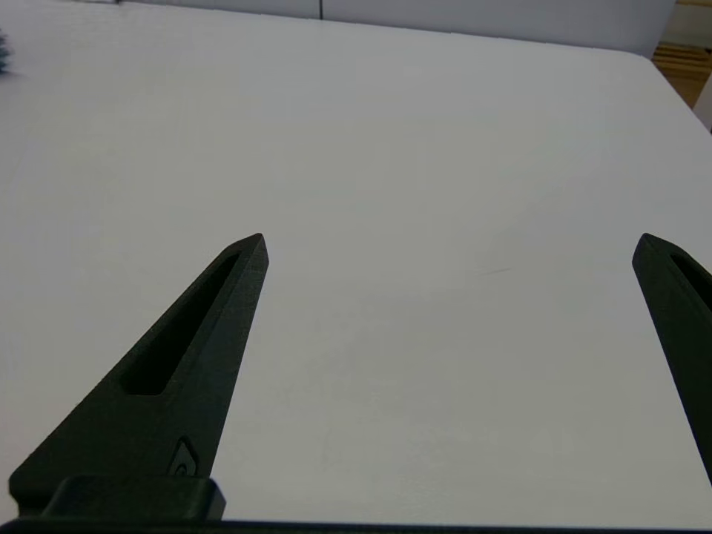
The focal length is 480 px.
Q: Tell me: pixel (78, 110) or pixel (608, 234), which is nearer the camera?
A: pixel (608, 234)
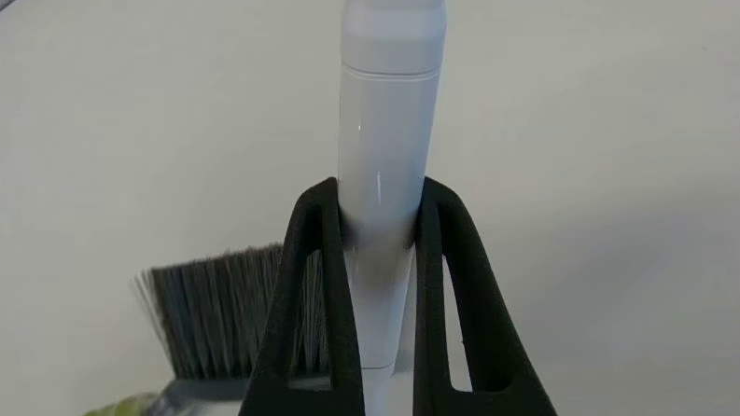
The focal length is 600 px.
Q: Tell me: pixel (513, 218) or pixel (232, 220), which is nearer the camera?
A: pixel (513, 218)
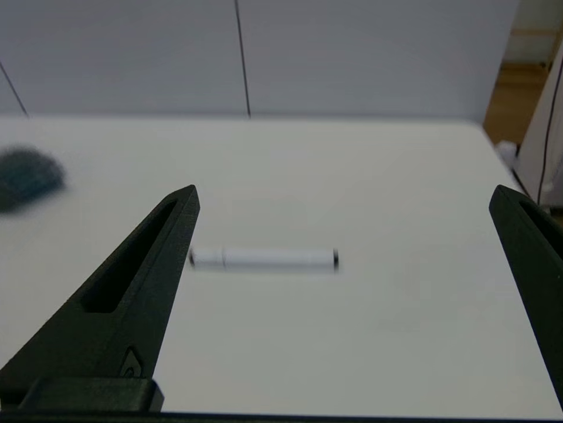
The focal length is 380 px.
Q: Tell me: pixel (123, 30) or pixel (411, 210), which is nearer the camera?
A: pixel (411, 210)
